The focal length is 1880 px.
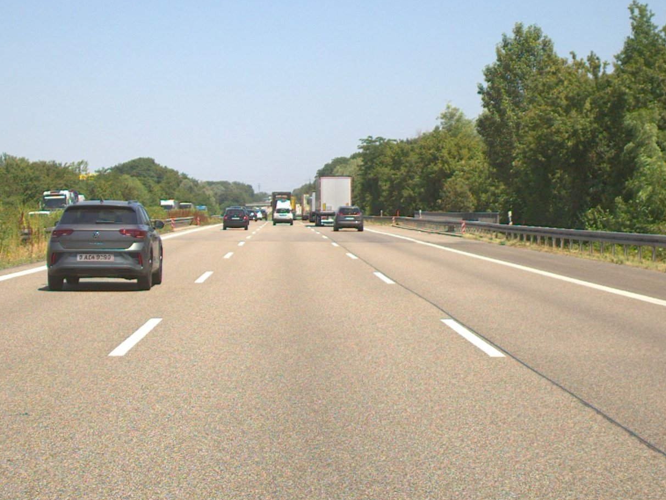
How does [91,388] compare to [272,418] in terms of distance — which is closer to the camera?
[272,418]

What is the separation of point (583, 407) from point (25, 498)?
18.1 feet

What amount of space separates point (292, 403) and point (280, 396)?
55cm

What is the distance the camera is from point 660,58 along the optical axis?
73.2 meters

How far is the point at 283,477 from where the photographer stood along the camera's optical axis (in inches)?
407

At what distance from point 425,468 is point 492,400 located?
380 centimetres

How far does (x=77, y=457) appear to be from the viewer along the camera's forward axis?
36.5 feet

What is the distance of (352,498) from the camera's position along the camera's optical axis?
386 inches

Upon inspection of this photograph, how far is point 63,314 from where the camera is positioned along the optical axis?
82.6 feet

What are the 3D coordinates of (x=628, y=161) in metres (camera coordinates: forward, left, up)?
(74.87, -11.74, 3.47)

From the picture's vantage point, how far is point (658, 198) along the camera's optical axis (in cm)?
6266

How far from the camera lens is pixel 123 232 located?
30.0 m

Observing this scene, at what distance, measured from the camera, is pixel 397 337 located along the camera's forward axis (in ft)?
69.1

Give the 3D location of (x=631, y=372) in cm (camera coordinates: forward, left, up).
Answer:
(1702, -269, -110)

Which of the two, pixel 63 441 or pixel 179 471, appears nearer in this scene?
pixel 179 471

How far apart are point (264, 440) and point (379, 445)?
0.74m

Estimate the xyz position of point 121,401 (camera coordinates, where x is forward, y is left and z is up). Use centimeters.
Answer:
(1418, 160, -114)

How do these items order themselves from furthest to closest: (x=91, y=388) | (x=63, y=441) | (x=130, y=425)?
(x=91, y=388), (x=130, y=425), (x=63, y=441)

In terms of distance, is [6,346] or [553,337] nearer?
[6,346]

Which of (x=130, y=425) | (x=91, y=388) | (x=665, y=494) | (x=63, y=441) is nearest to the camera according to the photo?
(x=665, y=494)

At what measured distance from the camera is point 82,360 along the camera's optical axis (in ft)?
58.6

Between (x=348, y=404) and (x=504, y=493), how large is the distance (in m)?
4.34

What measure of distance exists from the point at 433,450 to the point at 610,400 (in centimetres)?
336
